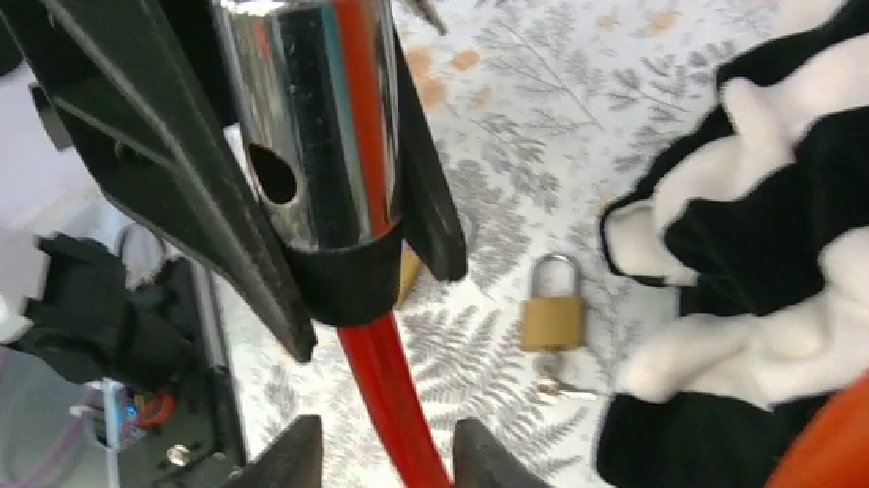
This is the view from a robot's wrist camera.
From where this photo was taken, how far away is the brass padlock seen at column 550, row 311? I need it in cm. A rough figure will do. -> Maybe 41 centimeters.
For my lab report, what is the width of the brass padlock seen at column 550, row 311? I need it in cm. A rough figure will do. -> I'd say 3 centimeters.
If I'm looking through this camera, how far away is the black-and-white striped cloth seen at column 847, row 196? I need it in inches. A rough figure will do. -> The depth is 10 inches.
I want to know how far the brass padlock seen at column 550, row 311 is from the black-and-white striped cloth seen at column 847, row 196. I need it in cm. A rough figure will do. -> Roughly 17 centimeters.
